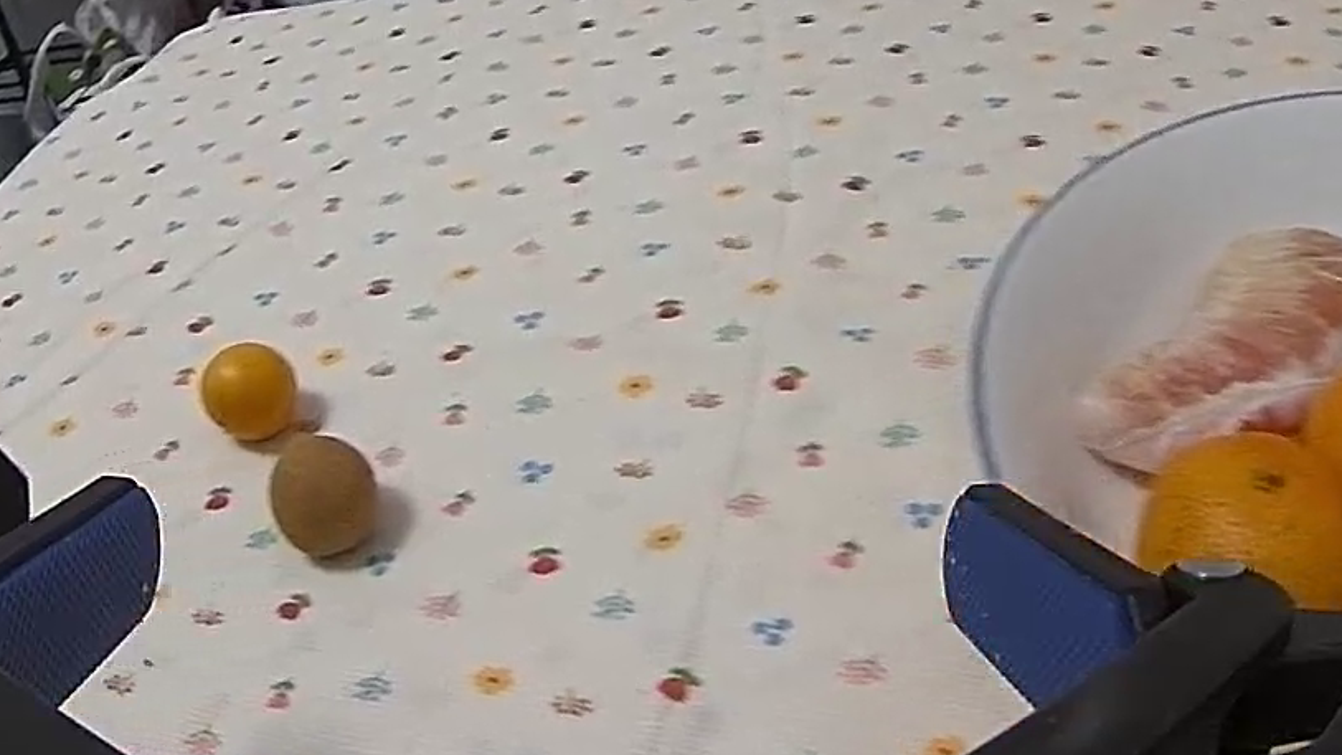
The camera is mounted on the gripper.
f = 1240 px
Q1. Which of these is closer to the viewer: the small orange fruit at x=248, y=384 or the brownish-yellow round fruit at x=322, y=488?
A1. brownish-yellow round fruit

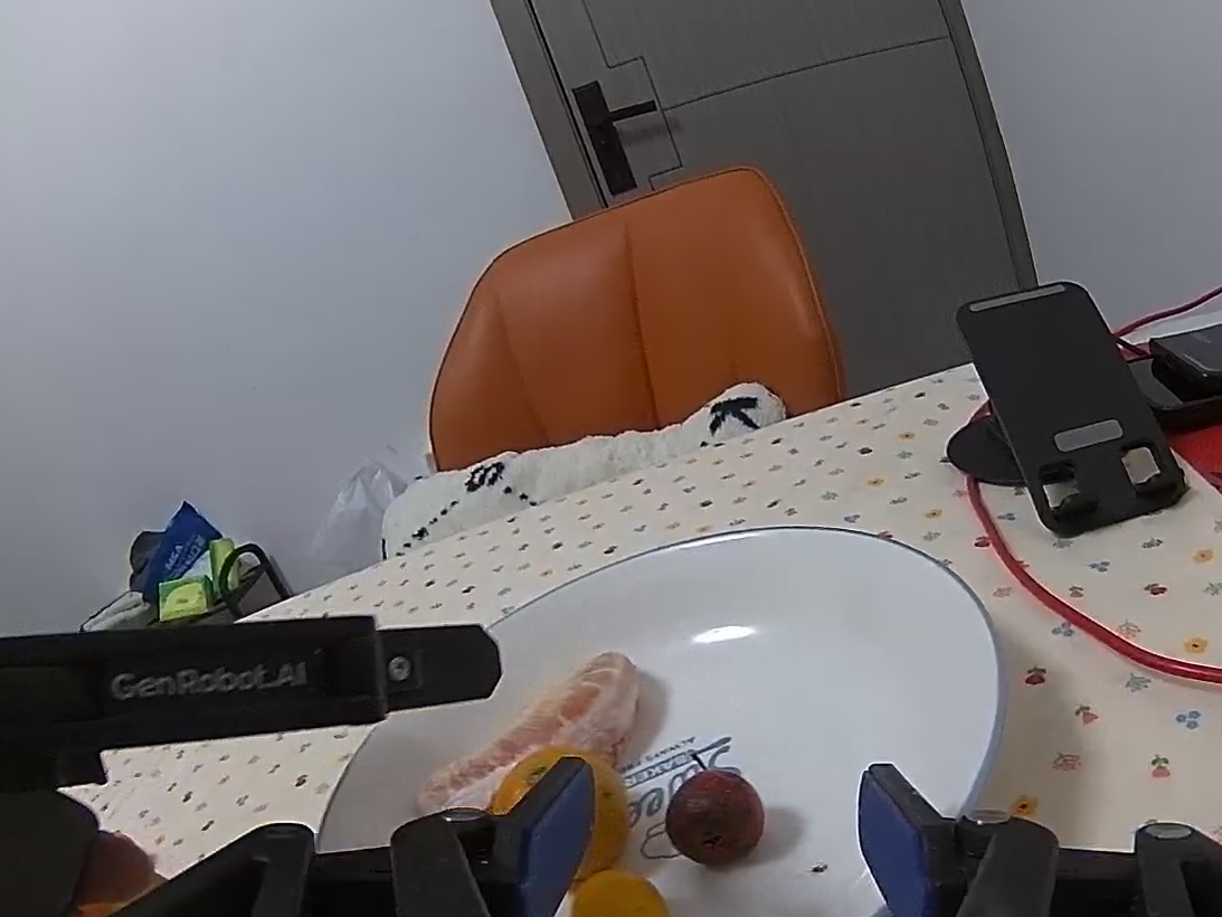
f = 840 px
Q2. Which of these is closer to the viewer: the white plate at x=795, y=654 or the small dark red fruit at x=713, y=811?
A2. small dark red fruit

